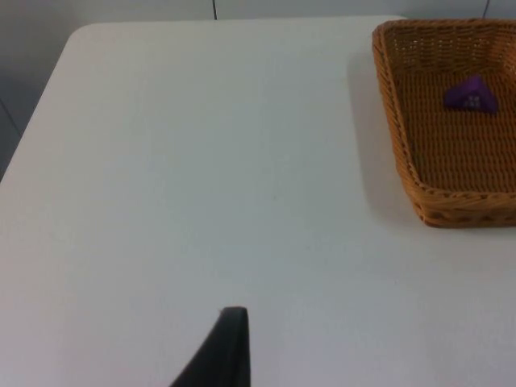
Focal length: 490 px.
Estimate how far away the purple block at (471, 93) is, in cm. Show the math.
Real size ~ 4.0 cm
Endpoints: (470, 109), (474, 76)
Size in pixels = sqrt((474 - 470)**2 + (109 - 76)**2) = 33 px
Distance = focal length * real size / size in pixels = 490 * 4.0 / 33 = 59.4 cm
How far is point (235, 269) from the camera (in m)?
0.468
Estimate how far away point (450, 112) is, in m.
0.595
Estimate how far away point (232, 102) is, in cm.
63.5
